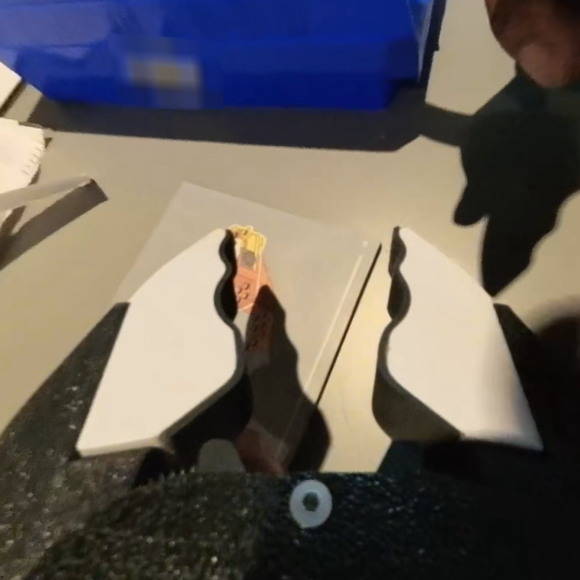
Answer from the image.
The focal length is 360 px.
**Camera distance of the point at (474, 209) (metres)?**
0.164 metres.

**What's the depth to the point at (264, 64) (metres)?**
0.181 metres.

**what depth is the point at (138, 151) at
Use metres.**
0.243 metres.

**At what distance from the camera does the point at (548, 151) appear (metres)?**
0.161 metres.

